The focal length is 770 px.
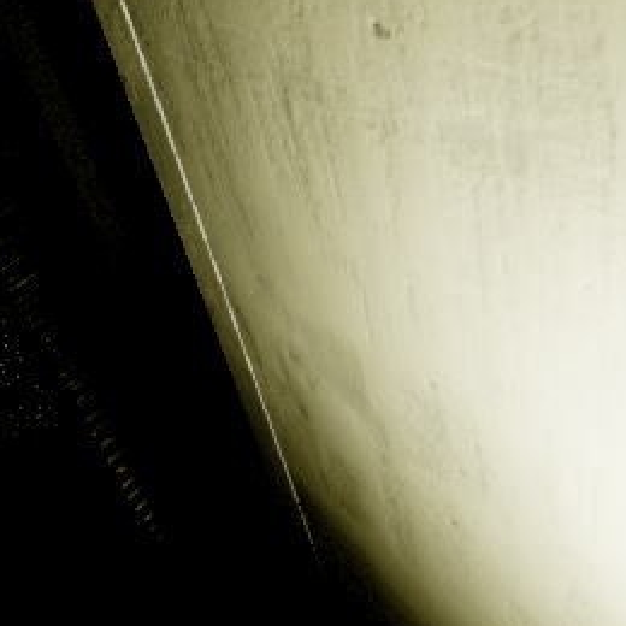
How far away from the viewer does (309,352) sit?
3775mm

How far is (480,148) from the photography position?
2011 millimetres

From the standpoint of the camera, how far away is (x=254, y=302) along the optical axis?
154 inches

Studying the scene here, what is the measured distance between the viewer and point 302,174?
9.14 ft

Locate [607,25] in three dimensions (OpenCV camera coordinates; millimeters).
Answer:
(615, -595, 1492)

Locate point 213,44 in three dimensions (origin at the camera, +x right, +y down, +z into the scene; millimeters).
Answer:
(-361, -972, 2670)

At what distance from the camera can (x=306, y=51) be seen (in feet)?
7.53

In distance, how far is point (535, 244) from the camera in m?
2.10

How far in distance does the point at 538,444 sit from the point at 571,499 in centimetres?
24

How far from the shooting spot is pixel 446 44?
73.0 inches

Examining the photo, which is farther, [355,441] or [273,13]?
[355,441]

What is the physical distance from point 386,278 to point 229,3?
1.11m

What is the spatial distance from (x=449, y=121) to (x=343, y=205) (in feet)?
2.44

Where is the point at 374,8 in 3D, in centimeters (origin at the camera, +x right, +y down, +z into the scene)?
(17, -82, 196)

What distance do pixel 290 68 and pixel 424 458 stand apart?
189 cm

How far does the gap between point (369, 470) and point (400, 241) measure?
185 centimetres

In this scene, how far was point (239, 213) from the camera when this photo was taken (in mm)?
3388

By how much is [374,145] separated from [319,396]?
6.28 ft

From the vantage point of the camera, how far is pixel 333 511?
5.03 meters
